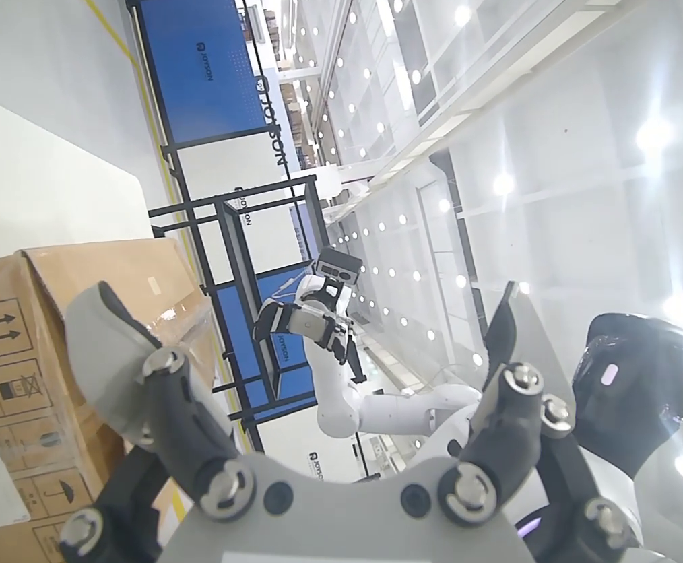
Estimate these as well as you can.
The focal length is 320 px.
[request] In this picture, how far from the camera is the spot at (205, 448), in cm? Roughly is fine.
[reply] I'd estimate 7 cm.
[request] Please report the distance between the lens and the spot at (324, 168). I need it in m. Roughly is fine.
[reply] It's roughly 5.58 m from the lens.
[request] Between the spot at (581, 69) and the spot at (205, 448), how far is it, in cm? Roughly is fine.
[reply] approx 500 cm
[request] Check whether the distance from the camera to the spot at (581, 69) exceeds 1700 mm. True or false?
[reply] True.
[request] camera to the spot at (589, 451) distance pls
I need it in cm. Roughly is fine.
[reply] It's roughly 47 cm from the lens.
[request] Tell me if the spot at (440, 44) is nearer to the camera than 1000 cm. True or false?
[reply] True.
